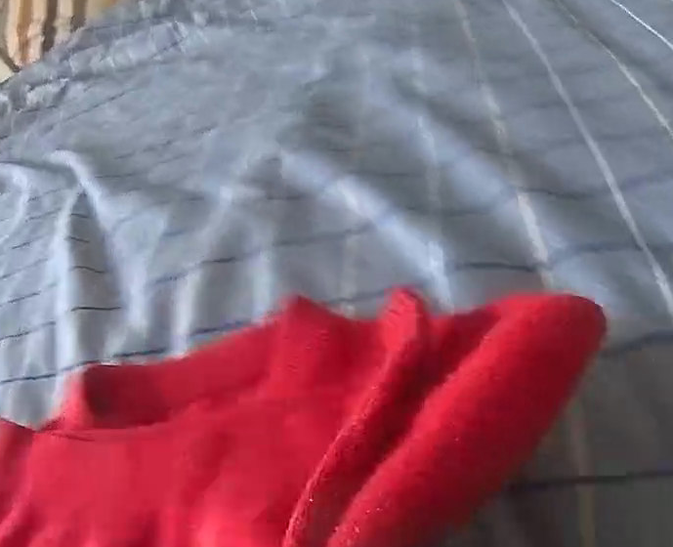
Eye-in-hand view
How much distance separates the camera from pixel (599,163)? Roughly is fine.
29 cm.
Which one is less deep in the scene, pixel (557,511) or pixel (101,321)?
Pixel (557,511).
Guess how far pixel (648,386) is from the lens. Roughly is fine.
19 cm.
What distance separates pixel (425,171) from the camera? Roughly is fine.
34 cm.
